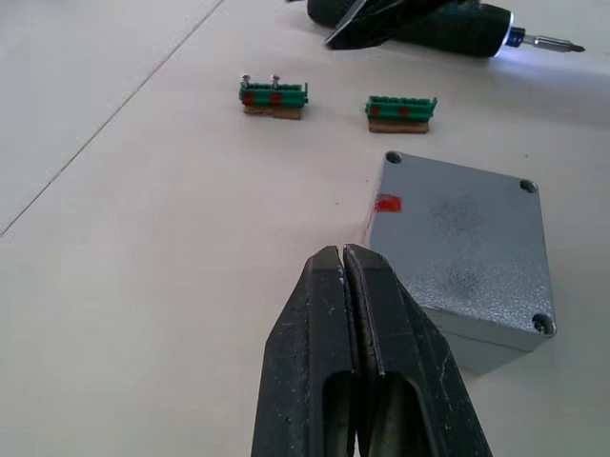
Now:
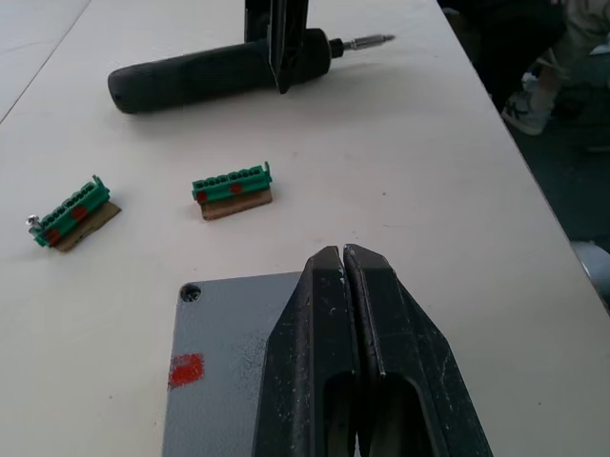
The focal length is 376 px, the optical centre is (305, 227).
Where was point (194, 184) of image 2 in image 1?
[371, 98]
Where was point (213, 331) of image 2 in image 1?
[409, 187]
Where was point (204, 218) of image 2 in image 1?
[369, 129]
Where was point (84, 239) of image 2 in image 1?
[268, 117]
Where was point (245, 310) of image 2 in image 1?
[435, 181]
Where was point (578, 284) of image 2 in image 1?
out of view
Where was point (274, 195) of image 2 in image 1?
[431, 129]
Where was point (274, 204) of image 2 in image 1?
[428, 135]
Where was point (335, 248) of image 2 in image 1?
on the gripper
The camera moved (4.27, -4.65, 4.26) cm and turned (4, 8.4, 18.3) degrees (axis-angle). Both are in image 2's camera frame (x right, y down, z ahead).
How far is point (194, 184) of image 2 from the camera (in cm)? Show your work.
In image 1: (371, 98)
Lens distortion: small
Without the rotation = (371, 98) rotated by (-4, -8.4, -18.3) degrees = (277, 122)
Parallax in x = 277 − 194 = 83 px
Pixels from centre = 277 − 305 = -28 px
Depth = (focal length × move right − pixels from centre × move ahead) ÷ parallax = (376 × 4.27 − (-28) × 4.26) ÷ 83 = (1605.52 − (-119.28)) ÷ 83 = 1724.8 ÷ 83 = 20.8 cm
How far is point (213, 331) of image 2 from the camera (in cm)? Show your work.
In image 1: (409, 187)
Lens distortion: small
Without the rotation = (409, 187) rotated by (-4, -8.4, -18.3) degrees = (339, 193)
Parallax in y = 193 − 331 = -138 px
Pixels from centre = 193 − 227 = -34 px
Depth = (focal length × move down − pixels from centre × move ahead) ÷ parallax = (376 × (-4.65) − (-34) × 4.26) ÷ (-138) = (-1748.4 − (-144.84)) ÷ (-138) = -1603.56 ÷ (-138) = 11.6 cm
